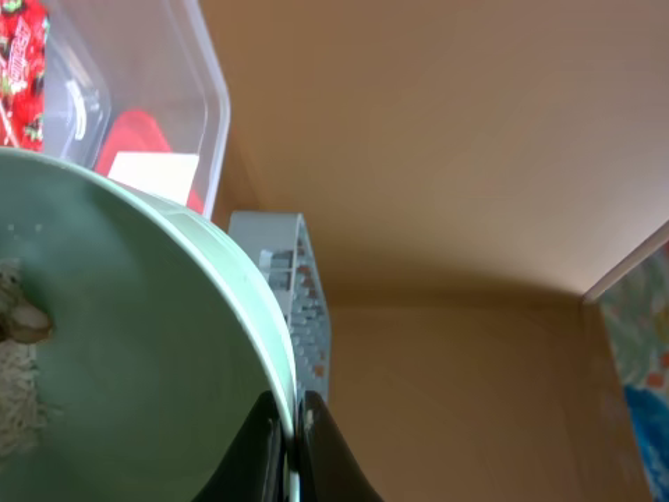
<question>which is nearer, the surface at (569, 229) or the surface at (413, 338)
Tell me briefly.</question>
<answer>The surface at (569, 229).</answer>
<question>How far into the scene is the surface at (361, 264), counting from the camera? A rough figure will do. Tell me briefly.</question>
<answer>Around 104 cm.</answer>
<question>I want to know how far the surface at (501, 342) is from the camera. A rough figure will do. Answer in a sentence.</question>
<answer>It's roughly 105 cm from the lens.</answer>
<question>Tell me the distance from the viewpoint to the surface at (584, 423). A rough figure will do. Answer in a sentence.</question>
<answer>The camera is 94 cm from the surface at (584, 423).</answer>
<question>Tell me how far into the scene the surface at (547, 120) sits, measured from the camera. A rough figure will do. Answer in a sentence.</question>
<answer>That's 65 cm.</answer>
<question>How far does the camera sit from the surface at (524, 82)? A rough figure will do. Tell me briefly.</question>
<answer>60 cm, roughly.</answer>
